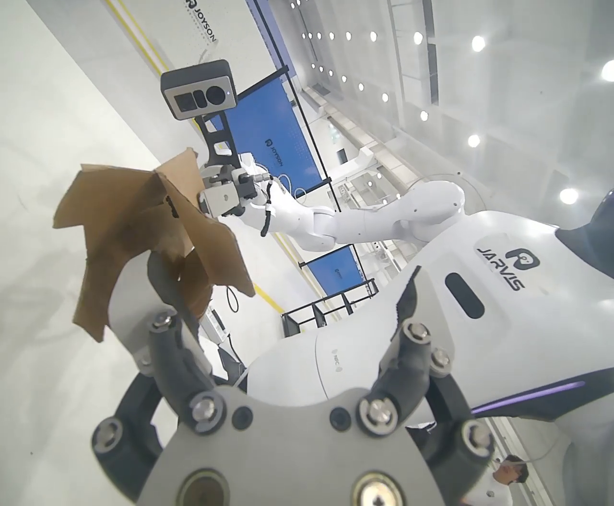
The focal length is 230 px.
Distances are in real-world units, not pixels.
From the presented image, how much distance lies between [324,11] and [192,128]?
5.136 metres

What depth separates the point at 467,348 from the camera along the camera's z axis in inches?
10.96

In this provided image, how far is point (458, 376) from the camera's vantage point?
0.283 m

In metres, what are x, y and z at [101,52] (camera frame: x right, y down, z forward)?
(-1.353, -1.446, 1.446)

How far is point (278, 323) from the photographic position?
8.087 feet

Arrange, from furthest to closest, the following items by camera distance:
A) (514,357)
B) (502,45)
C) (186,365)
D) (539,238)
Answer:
(502,45), (539,238), (514,357), (186,365)

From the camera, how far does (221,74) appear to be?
202 mm

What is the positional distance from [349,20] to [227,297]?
632.7cm

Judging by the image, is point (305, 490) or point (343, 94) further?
point (343, 94)

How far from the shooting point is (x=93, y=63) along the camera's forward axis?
4.380 ft

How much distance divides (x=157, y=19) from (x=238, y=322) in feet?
9.388

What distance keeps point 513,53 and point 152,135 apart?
4.267 m

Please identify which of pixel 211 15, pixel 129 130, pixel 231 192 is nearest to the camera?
pixel 231 192

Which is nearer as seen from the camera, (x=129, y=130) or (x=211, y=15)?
(x=129, y=130)

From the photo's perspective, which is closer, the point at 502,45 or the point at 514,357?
the point at 514,357

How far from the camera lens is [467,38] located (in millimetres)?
2915

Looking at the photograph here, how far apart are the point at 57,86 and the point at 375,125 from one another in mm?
6707

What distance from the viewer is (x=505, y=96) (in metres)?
2.894

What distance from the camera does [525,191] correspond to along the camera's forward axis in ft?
10.849

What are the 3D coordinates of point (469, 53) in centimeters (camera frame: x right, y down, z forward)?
(255.9, -295.0, 301.7)

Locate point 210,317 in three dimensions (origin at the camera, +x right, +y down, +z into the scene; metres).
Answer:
(-0.488, 0.359, 1.350)

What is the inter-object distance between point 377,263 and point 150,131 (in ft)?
16.122

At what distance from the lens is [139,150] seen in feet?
1.653
